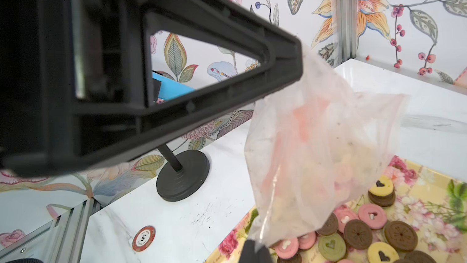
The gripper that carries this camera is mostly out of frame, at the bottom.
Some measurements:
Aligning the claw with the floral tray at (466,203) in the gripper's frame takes 24.3 centimetres right and 8.4 centimetres down.
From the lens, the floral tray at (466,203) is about 24.1 centimetres away.
